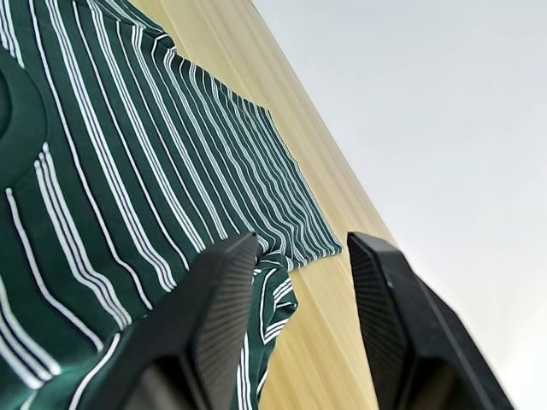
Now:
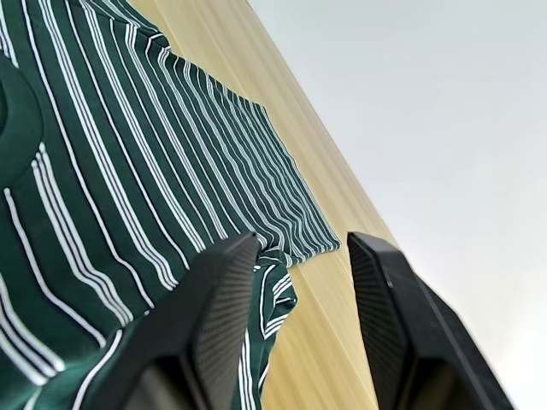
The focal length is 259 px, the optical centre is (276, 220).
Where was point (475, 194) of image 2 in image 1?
[478, 199]
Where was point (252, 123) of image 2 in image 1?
[256, 126]
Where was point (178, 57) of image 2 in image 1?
[183, 59]
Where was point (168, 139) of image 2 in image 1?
[173, 142]
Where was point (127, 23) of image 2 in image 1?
[133, 25]
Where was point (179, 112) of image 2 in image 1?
[183, 114]
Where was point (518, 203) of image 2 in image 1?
[521, 209]
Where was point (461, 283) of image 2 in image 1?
[463, 288]
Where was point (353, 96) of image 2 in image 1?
[356, 99]
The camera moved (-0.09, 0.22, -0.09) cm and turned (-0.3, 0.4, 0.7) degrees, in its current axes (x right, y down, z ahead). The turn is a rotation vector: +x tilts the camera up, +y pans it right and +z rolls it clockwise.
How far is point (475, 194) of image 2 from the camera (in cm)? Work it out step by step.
In image 1: (478, 199)
Lens distortion: small
Corrected for the turn = (478, 199) rotated by (0.3, -0.4, -0.7) degrees = (475, 195)
Shift in y = 195 - 194 = 1 px, too small to triangulate
Depth: about 54.6 cm
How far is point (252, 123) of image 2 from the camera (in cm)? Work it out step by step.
In image 1: (256, 126)
Lens distortion: small
Corrected for the turn = (256, 126) rotated by (0.3, -0.4, -0.7) degrees = (253, 125)
Shift in y = 125 - 123 = 2 px, too small to triangulate
Depth: about 40.0 cm
